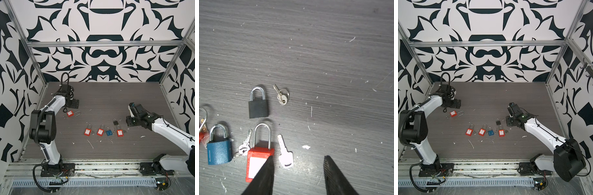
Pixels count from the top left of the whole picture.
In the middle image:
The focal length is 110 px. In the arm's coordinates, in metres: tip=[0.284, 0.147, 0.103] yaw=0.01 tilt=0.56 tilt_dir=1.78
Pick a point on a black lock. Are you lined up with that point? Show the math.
Black lock: at (258, 108)
Going straight down, the gripper lands at: (305, 134)
Error right in the image ~ -0.079 m
Error up in the image ~ 0.043 m
Image right, in the arm's axes = (cos(yaw), sin(yaw)) = (cos(0.01), sin(0.01)) = (1.000, 0.010)
Image up, in the arm's axes = (-sin(yaw), cos(yaw)) = (-0.010, 1.000)
Move = error right * image right + error up * image up = -0.079 * (1.000, 0.010) + 0.043 * (-0.010, 1.000) = (-0.079, 0.042) m
Goal = tip + move = (0.284, 0.147) + (-0.079, 0.042) = (0.205, 0.189) m
Length of the move = sqrt((-0.079)**2 + 0.042**2) = 0.089 m
Lined up (within 0.02 m)? 0.089 >= 0.02, so no
